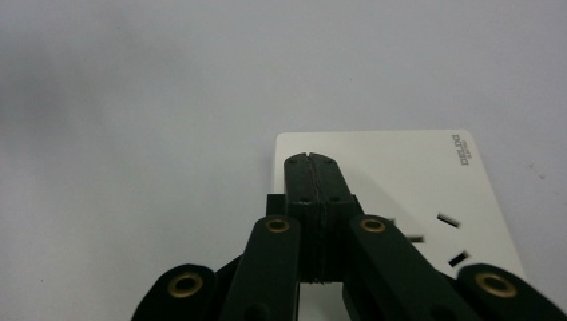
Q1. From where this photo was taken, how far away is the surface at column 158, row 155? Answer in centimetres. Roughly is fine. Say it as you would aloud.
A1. sixteen centimetres

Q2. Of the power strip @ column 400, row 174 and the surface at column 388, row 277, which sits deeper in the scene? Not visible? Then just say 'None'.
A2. the power strip @ column 400, row 174

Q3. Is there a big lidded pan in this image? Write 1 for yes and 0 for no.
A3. 0

